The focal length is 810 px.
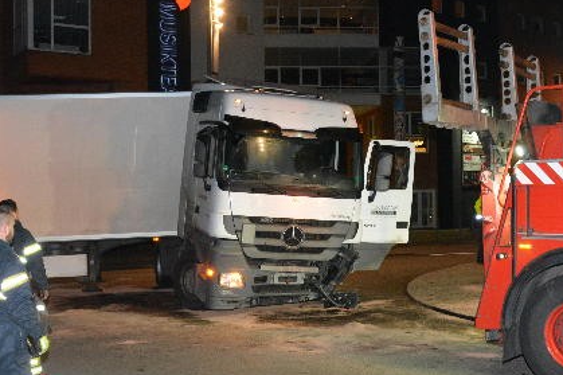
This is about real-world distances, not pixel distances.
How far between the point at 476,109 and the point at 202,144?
3.90 metres

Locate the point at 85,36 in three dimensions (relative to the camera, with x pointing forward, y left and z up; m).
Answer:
(26.74, 6.49, 4.97)

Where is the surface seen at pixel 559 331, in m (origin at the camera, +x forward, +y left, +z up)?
(7.12, -2.45, -1.27)

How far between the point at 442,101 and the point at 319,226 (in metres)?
3.18

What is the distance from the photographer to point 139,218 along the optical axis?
1370cm

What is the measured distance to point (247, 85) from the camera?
1213 cm

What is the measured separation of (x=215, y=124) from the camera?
11067 millimetres

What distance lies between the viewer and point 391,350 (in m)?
9.19

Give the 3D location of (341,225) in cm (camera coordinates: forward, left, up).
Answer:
(1130, -84, -53)

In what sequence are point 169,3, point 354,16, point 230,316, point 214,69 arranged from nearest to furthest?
point 230,316, point 214,69, point 169,3, point 354,16

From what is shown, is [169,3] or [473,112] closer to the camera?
[473,112]

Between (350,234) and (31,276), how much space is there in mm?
4816

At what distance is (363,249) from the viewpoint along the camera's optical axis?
1161 centimetres

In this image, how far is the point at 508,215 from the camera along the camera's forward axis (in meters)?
7.53

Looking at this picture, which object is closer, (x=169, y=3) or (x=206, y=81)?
(x=206, y=81)

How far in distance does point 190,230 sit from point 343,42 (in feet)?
85.0

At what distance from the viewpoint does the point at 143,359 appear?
8699 mm

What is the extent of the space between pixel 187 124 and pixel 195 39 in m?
19.7

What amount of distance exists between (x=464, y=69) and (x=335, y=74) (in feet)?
90.2

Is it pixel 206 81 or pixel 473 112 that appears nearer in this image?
pixel 473 112

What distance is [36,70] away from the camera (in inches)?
1005

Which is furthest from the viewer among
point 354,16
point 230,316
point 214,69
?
point 354,16

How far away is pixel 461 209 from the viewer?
123 feet
